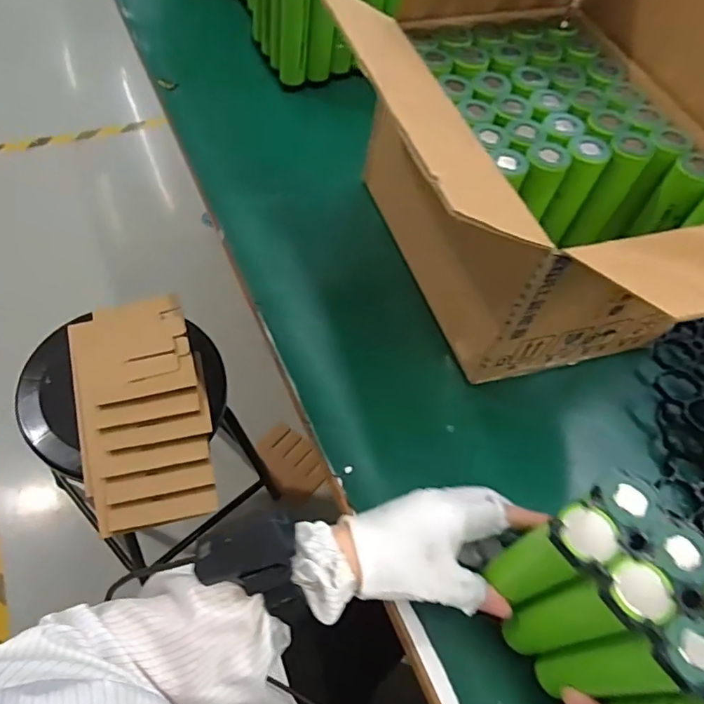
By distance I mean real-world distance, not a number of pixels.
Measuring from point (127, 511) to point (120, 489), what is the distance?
0.033 m

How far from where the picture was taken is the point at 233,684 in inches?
12.07

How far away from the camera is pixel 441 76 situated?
0.505 m

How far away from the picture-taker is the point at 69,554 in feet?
3.708

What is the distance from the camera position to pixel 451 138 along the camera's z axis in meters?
0.403

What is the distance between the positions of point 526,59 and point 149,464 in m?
0.595

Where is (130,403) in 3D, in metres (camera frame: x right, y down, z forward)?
(-0.317, 0.078, 0.712)

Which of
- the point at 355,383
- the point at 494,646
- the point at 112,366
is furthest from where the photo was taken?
the point at 112,366

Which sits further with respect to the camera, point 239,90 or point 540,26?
point 239,90

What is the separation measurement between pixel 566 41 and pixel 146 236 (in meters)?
1.540

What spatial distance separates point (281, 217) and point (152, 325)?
303 millimetres

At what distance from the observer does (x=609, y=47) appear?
1.858 ft

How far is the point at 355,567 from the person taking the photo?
32.8 cm

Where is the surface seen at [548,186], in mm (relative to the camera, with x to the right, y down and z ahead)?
(147, -120, 461)

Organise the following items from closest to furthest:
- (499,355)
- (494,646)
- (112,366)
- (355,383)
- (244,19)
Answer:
(494,646) < (499,355) < (355,383) < (112,366) < (244,19)

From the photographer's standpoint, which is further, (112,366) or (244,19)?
(244,19)

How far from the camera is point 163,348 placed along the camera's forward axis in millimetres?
779

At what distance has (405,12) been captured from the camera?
0.525 meters

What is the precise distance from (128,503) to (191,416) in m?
0.148

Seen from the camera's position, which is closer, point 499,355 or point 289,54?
point 499,355

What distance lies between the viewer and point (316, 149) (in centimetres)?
72.2

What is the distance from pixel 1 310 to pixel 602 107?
4.783 ft

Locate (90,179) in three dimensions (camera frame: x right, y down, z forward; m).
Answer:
(-0.881, -0.548, 1.777)
